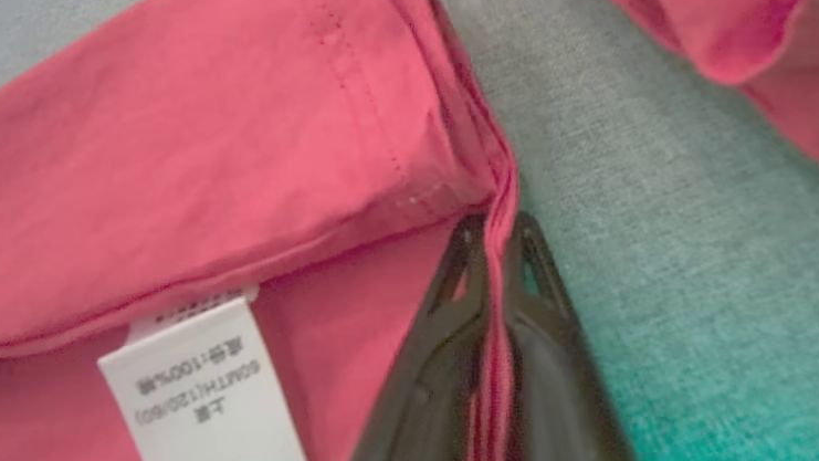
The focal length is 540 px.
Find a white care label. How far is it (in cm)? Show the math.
Position in the image: (191, 376)
Edges: (137, 446), (280, 387)
Size in the image = √((280 - 137)² + (446 - 387)²) = 155 px
Physical size ≈ 2.6 cm
Distance = focal length · physical size / size in the image = 540 · 2.6 / 155 = 9.1 cm
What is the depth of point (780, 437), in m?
0.08
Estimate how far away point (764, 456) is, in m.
0.08
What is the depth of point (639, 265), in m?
0.10
